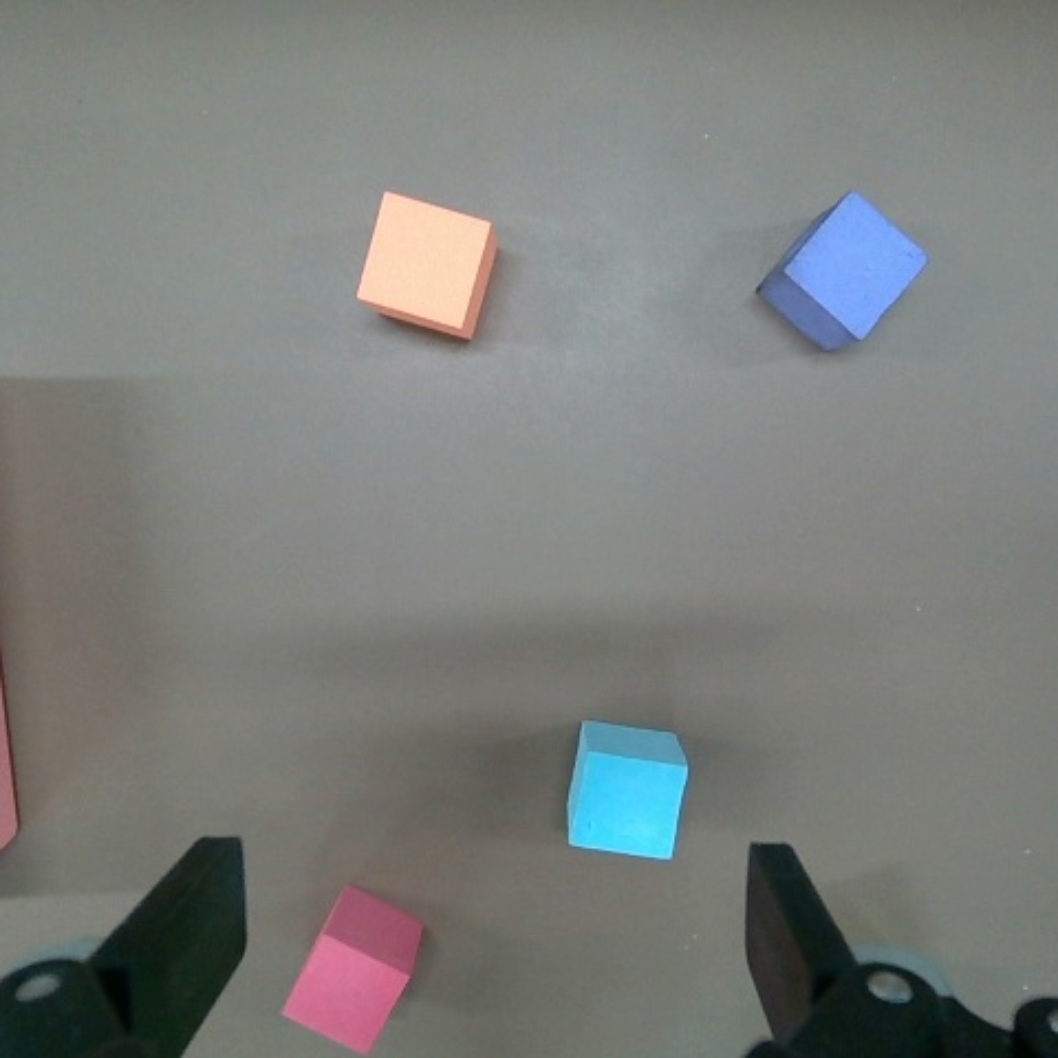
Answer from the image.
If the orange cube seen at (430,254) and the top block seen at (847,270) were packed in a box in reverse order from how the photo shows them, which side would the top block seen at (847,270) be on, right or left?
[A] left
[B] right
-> [A]
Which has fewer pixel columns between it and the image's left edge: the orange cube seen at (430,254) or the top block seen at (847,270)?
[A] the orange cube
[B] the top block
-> [A]
